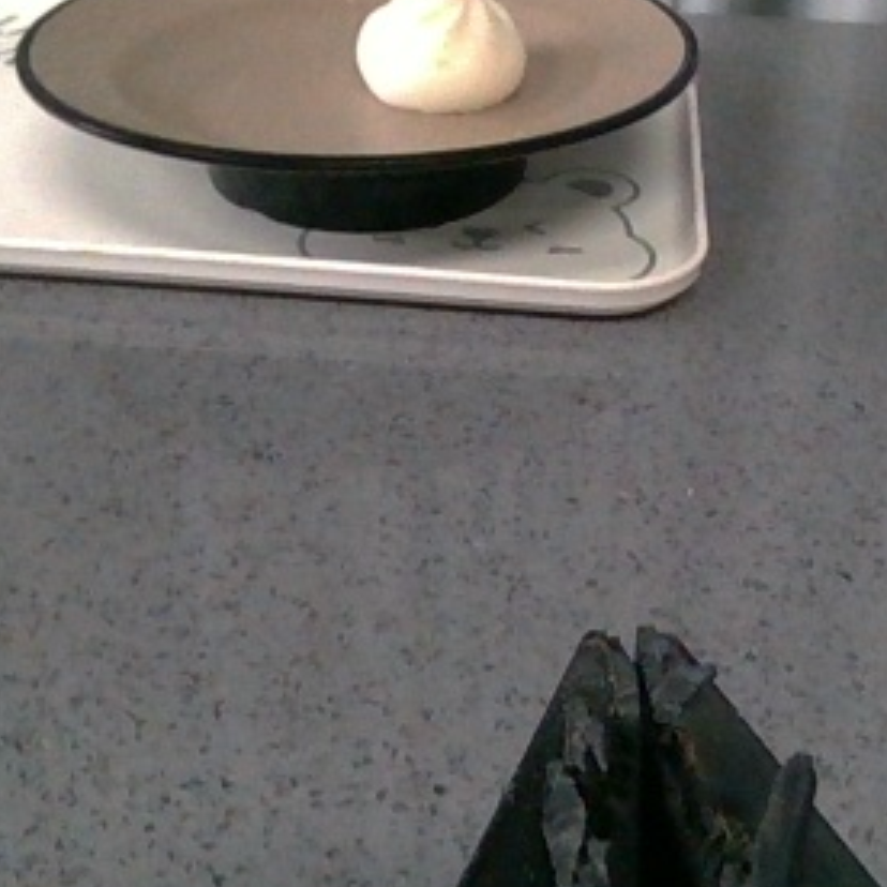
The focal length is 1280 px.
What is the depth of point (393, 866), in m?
0.216
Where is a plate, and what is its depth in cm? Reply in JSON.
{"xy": [213, 59], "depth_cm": 47.2}
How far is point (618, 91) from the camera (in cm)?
42.3
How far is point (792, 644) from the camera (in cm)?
26.4
